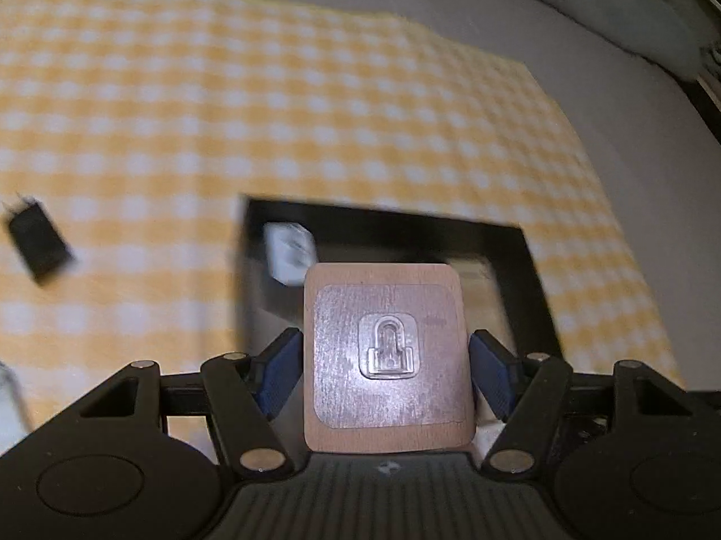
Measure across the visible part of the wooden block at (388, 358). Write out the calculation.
Real size ≈ 5.2 cm
Edge pixels: (304, 358), (468, 358)
Size in pixels = 468 − 304 = 164 px
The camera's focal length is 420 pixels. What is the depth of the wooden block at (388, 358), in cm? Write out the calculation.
Distance from the camera = focal length × real size / size in pixels = 420 × 5.2 / 164 = 13.3 cm
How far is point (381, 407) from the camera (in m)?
0.12
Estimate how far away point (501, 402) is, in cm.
10.6
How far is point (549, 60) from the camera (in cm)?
70.2
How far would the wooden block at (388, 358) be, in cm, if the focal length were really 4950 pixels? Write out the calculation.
Distance from the camera = focal length × real size / size in pixels = 4950 × 5.2 / 164 = 157.0 cm
